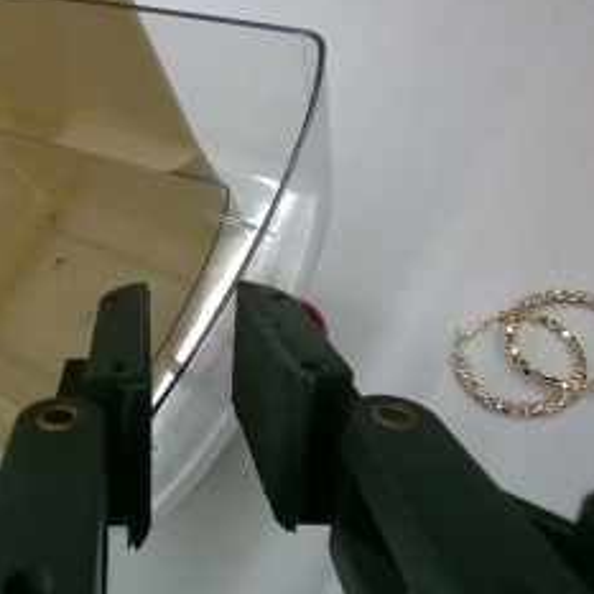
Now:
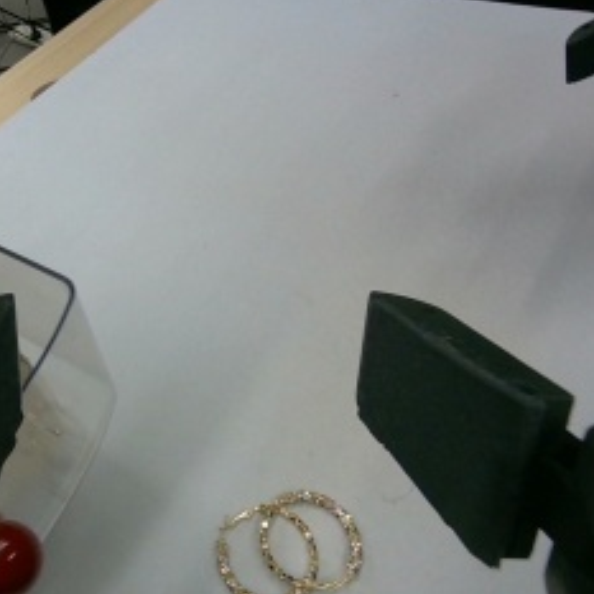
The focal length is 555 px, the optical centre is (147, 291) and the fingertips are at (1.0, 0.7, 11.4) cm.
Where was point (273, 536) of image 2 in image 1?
[522, 341]
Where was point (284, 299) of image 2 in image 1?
[486, 92]
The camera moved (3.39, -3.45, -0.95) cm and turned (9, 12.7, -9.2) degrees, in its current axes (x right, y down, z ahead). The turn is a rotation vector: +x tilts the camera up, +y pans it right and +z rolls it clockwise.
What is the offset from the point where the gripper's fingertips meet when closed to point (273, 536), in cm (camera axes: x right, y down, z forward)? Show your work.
In image 1: (522, 341)
Lens distortion: small
Corrected for the turn = (522, 341) rotated by (-9, -12.7, 9.2) degrees = (355, 466)
Disparity in x = 355 - 273 = 82 px
Pixels from centre = 355 - 147 = 208 px
Depth = (focal length × move right - pixels from centre × move ahead) / disparity = (555 × 3.39 - 208 × (-0.95)) / 82 = (1881.45 - (-197.6)) / 82 = 2079.05 / 82 = 25.4 cm
Right of the camera = (x - centre x) × depth / focal length = (273 - 147) × 25.4 / 555 = 5.8 cm
Down from the camera = (y - centre y) × depth / focal length = (536 - 291) × 25.4 / 555 = 11.2 cm
From the fingertips = (right, down, depth) - fingertips = (5.8, 11.2, 25.4) - (1.0, 0.7, 11.4) = (4.8, 10.5, 14.0) cm
Between the fingers? no
